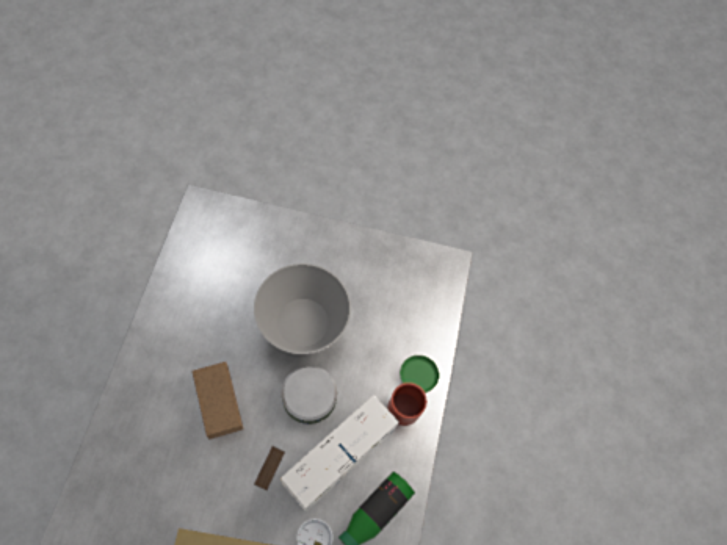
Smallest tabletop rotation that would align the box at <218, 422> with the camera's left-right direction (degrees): 72 degrees
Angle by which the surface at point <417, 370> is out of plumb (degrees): 89 degrees
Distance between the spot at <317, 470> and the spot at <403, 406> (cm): 18.2 cm
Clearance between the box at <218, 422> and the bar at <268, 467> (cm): 5.1 cm
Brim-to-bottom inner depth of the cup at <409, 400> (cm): 5.3 cm
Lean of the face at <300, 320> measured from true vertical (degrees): 90 degrees
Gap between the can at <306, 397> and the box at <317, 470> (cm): 2.8 cm
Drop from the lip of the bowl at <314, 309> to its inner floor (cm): 6.6 cm
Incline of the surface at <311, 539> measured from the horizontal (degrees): 1 degree
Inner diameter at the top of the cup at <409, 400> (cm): 4.8 cm
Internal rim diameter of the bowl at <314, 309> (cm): 14.5 cm
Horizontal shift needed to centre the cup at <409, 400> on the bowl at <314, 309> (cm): 21.3 cm
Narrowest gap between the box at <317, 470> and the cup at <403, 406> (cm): 1.0 cm
